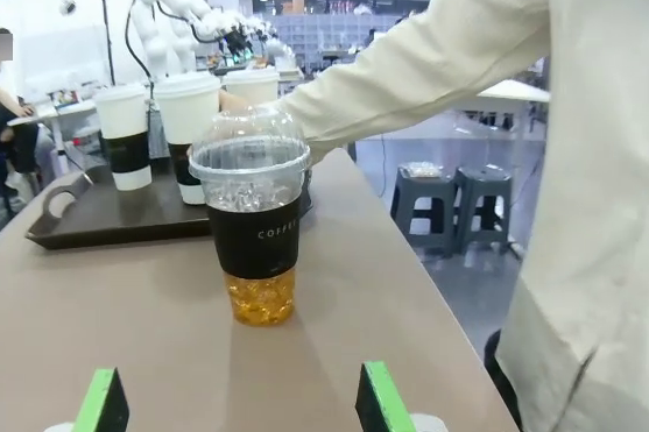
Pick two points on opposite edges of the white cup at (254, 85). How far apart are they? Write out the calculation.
Real size: about 7.7 cm
Edges: (227, 89), (278, 83)
Size in pixels = sqrt((278 - 227)^2 + (89 - 83)^2) = 51 px
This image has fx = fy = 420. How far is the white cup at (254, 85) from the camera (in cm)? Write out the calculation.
Distance = focal length * real size / size in pixels = 420 * 7.7 / 51 = 63.4 cm
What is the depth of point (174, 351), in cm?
33.7
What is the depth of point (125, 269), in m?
0.456
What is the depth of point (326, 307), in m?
0.379
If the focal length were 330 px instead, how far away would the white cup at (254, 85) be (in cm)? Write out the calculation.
Distance = focal length * real size / size in pixels = 330 * 7.7 / 51 = 49.8 cm
